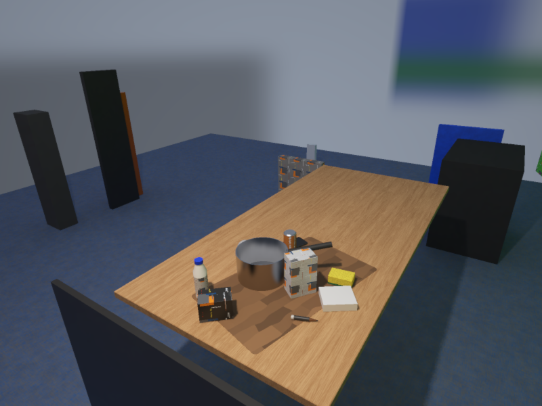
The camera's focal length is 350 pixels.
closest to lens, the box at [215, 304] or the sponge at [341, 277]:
the box
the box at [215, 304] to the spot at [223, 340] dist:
11 cm
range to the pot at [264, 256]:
146 cm
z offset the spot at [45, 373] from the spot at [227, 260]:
49 cm
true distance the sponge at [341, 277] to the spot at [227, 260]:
48 cm
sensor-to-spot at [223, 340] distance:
108 cm
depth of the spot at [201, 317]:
114 cm
